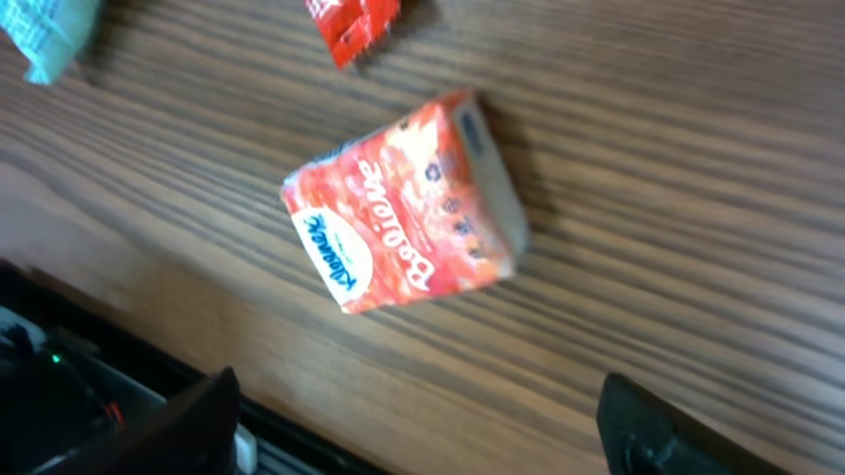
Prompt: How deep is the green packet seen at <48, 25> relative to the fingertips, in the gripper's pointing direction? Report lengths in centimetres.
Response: 11

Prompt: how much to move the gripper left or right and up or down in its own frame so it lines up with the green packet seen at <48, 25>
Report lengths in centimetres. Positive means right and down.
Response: -14, -8

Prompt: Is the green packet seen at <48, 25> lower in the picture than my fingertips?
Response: no

